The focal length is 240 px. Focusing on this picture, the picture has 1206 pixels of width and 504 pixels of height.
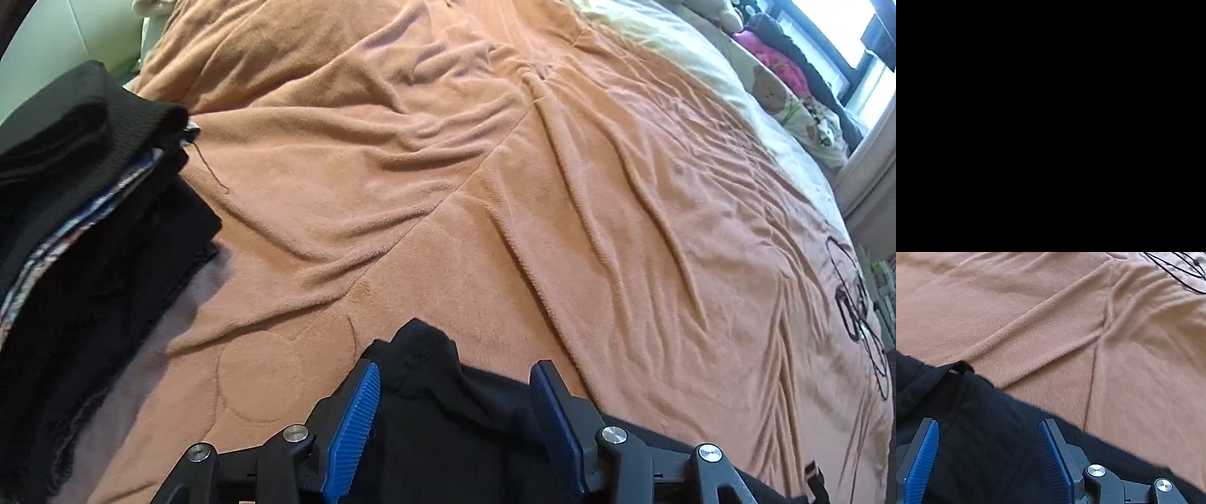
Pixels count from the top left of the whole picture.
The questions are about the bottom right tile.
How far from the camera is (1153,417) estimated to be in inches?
8.52

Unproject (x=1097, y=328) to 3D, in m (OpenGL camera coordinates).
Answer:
(0.046, 0.046, -0.240)

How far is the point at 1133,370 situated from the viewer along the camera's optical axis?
0.765 ft

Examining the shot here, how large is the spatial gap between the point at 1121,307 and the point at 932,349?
0.196 m

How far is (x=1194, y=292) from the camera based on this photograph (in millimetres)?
315

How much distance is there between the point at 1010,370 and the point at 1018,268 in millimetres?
123

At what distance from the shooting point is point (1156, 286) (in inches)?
11.41

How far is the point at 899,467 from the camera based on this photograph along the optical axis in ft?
0.235

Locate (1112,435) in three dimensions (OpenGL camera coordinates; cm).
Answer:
(5.0, -4.5, -19.6)

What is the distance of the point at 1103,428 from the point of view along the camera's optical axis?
0.196 meters

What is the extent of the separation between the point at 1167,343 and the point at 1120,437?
5.13 inches

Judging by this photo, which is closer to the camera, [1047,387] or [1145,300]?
[1047,387]

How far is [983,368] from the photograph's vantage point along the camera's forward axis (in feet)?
0.621

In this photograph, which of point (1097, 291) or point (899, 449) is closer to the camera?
point (899, 449)

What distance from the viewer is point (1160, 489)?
0.076 metres

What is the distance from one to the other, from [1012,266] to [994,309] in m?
0.065

